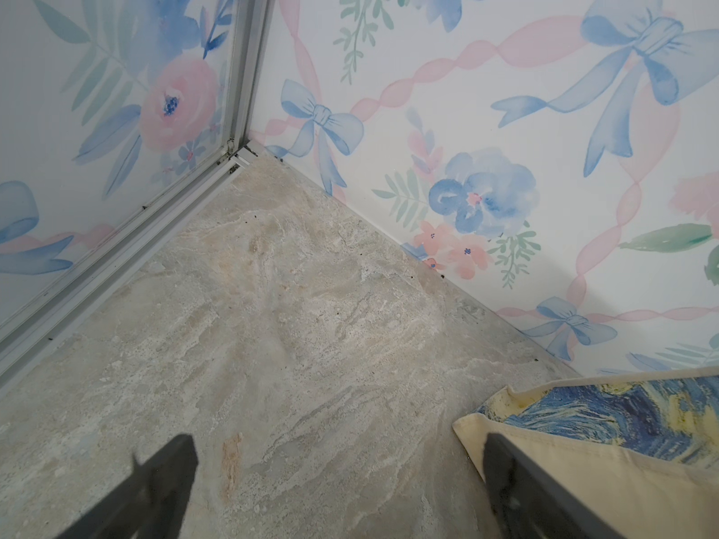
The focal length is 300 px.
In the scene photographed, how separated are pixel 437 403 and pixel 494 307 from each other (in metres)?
0.264

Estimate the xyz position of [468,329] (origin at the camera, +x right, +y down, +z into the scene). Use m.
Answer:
(0.191, 0.101, 0.546)

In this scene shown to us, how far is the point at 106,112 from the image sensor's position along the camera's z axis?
0.283 meters

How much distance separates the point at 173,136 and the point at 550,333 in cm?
73.6

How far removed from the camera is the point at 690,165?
38.6 centimetres

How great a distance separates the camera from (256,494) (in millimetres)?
295

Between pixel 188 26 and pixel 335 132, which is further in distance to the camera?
pixel 335 132

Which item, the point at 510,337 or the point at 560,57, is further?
the point at 510,337

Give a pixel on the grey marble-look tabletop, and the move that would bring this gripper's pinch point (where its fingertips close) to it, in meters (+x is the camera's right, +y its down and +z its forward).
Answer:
(265, 303), offset (-0.120, -0.009, 0.297)

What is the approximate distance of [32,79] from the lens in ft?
0.684

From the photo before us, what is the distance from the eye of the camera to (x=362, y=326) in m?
0.445

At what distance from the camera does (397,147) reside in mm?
475

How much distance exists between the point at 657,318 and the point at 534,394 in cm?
26.5

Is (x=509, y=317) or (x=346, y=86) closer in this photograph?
(x=346, y=86)

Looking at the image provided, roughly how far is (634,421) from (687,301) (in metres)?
0.294

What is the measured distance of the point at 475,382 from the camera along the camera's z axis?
1.630ft

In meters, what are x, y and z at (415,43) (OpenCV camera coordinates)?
(0.068, -0.261, 0.382)

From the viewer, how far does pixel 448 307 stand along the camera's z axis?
1.801ft
